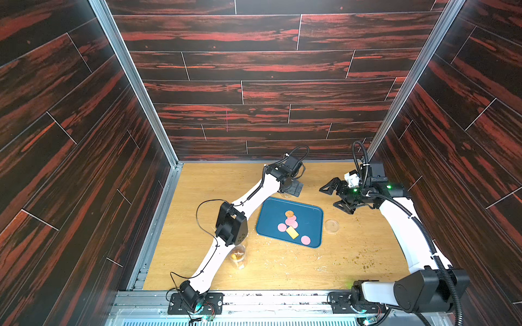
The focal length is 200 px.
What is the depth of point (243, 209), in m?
0.605
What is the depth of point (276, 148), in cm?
117.1
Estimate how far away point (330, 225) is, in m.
0.956
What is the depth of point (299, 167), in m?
0.788
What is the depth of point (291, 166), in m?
0.756
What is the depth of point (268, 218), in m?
0.972
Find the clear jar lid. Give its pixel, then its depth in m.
(332, 226), 0.956 m
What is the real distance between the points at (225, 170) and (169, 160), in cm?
35.1
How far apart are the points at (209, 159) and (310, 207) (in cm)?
68.4
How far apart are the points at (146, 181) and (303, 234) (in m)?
0.790
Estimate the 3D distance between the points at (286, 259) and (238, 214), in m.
0.389
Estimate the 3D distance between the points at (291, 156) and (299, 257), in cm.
44.1
